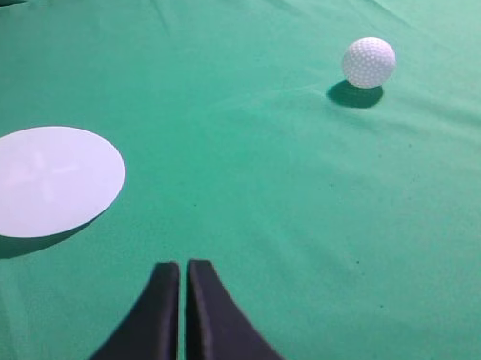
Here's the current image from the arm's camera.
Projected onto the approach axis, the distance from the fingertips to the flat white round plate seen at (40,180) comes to 21.6 cm.
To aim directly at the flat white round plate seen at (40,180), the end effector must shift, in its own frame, down.
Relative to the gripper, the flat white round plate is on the left.
